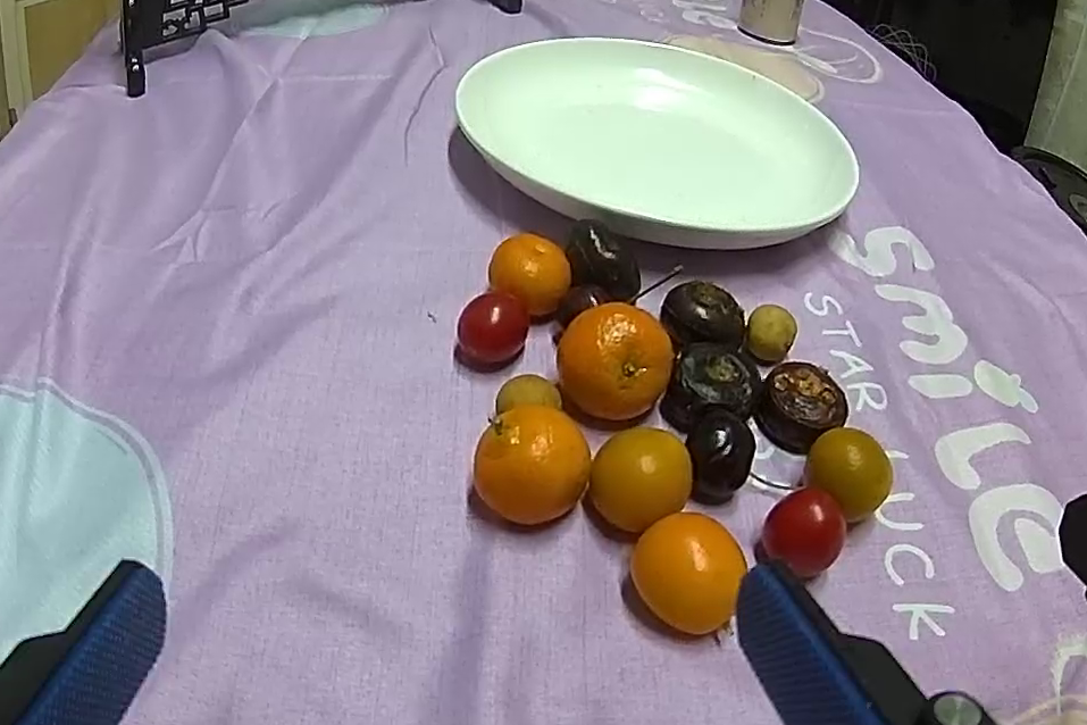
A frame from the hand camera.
Q1. In the horizontal range covered by the red tomato located at (x=803, y=533) and the orange fruit located at (x=533, y=460), is the orange fruit located at (x=533, y=460) at the right or left end?
A1. left

Q2. If the camera rolled a full turn around its lens axis, which side of the image would the red tomato located at (x=803, y=533) be on, left or right?
A2. right

